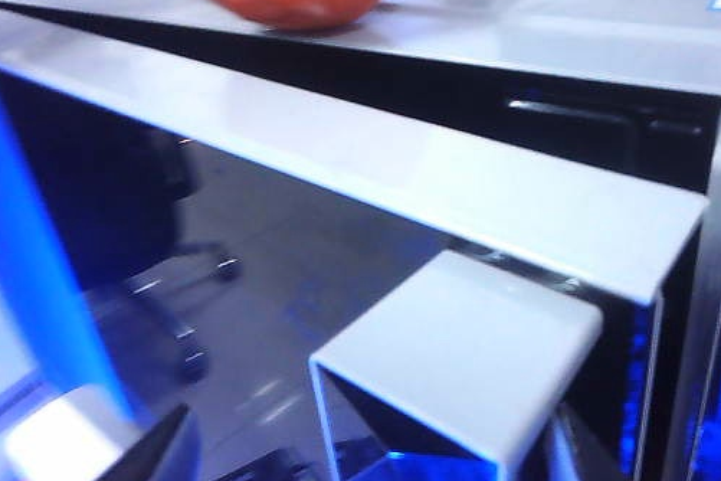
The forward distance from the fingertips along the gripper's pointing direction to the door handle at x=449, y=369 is 7 millimeters.
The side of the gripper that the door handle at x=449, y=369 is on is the right.
